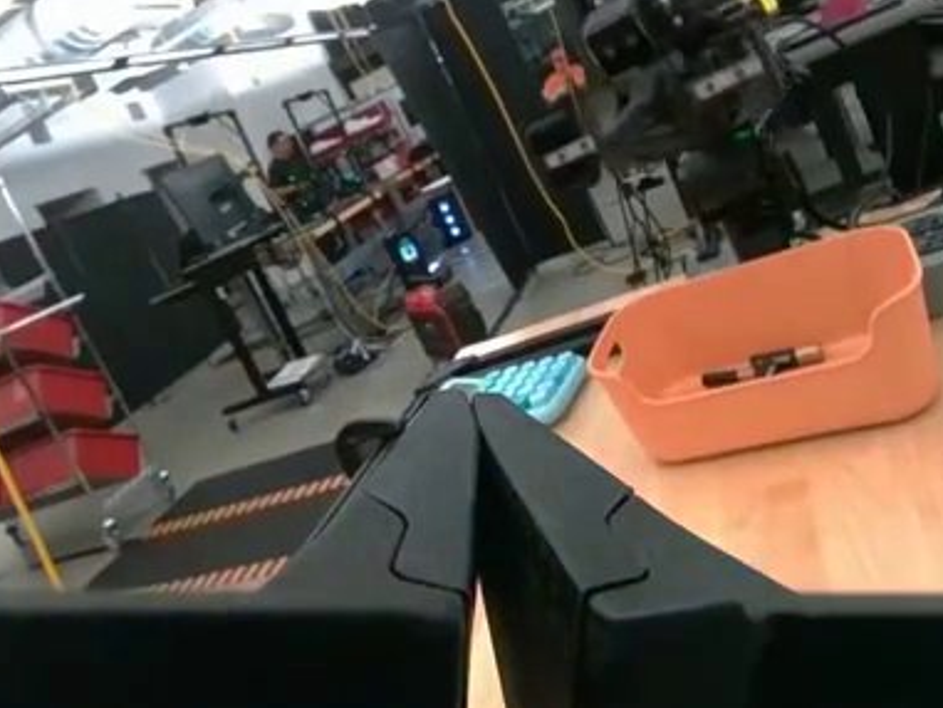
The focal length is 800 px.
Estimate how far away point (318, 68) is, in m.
5.166
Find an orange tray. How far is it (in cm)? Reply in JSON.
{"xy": [832, 293], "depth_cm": 55.9}
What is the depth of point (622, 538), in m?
0.065
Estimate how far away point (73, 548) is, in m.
3.708
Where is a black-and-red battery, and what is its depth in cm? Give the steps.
Position in the image: (446, 318)
Opposite edges: (417, 331), (473, 303)
Span in the image = √((473 - 417)² + (331 - 303)²) = 63 px
Actual span ≈ 28.2 cm
Distance from the camera = focal length × actual span / span in the image = 800 × 28.2 / 63 = 358.1 cm
